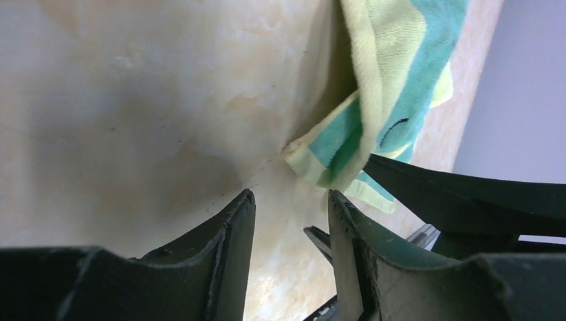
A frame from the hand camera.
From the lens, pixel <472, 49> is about 0.495 m away.
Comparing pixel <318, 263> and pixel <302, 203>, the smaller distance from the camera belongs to pixel <302, 203>.
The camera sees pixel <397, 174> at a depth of 0.175 m.
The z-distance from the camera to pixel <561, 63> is 0.601 m.
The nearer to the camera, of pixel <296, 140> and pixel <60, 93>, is pixel <60, 93>.
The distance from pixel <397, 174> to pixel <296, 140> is 0.064 m.
